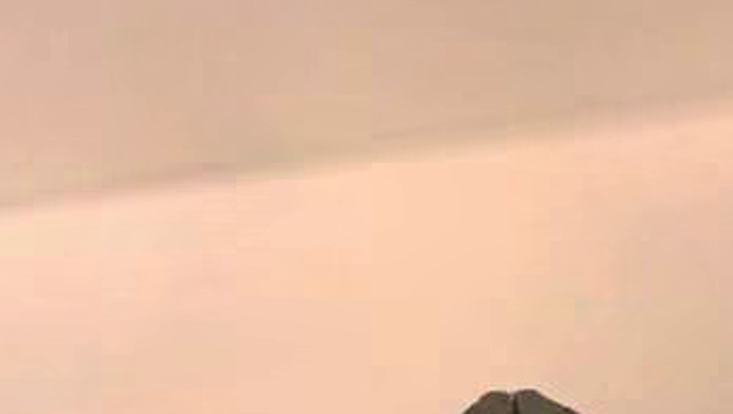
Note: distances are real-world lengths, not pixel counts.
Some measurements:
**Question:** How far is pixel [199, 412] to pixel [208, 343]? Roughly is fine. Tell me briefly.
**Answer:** Going straight from pixel [199, 412] to pixel [208, 343] covers 2 inches.

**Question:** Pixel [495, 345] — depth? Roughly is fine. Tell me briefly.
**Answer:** In camera coordinates, pixel [495, 345] has a depth of 21 inches.

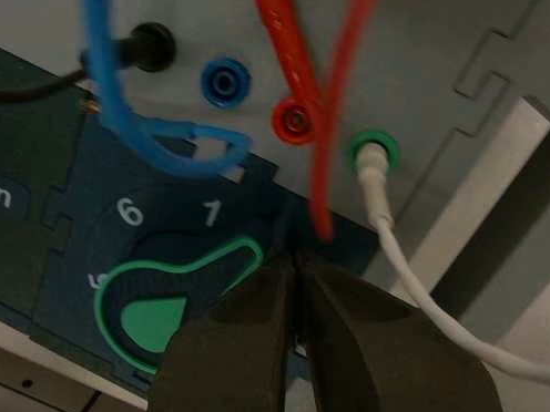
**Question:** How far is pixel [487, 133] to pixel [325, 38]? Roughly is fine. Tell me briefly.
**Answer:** Going straight from pixel [487, 133] to pixel [325, 38] covers 2 inches.

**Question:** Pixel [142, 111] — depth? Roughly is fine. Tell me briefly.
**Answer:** In camera coordinates, pixel [142, 111] has a depth of 6 inches.

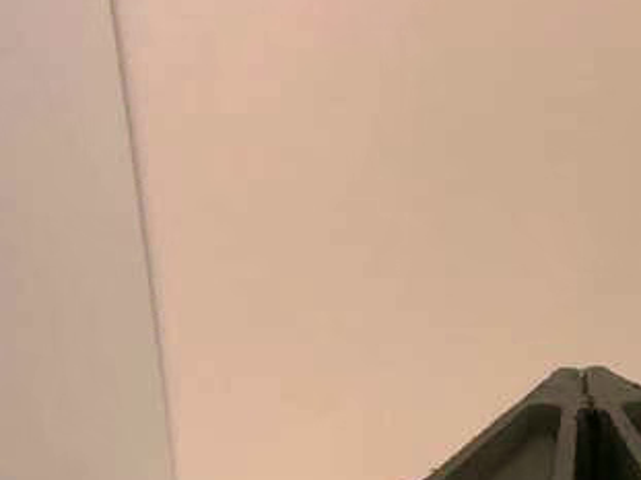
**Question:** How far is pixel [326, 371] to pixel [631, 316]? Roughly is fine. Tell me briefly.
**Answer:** Going straight from pixel [326, 371] to pixel [631, 316] covers 9 inches.

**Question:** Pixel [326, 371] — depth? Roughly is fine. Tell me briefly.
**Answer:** In camera coordinates, pixel [326, 371] has a depth of 26 inches.

